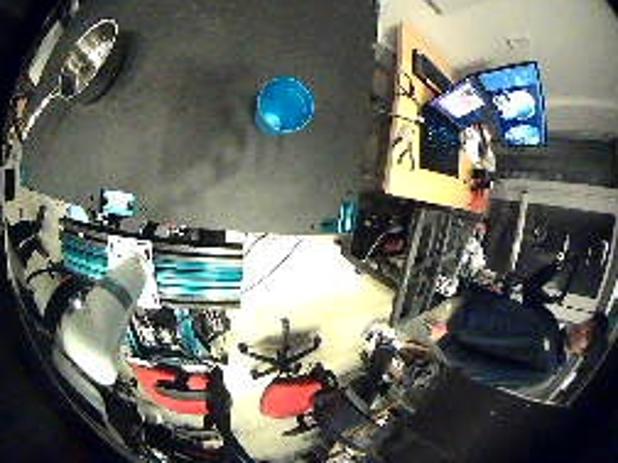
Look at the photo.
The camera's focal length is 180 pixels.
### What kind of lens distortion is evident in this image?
Strong fisheye distortion

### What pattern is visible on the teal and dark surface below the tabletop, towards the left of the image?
Horizontal stripes

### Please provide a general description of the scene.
The photograph shows a cluttered indoor workspace viewed from above, with a dark tabletop holding a blue cup and a shiny metallic utensil. Beyond the table are a wooden desk, illuminated screens, red-seated chairs and assorted equipment on a pale floor.

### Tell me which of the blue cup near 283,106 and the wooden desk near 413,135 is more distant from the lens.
The wooden desk.

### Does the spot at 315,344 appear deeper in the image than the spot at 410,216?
Yes.

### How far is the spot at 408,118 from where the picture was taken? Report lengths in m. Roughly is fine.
0.49 meters.

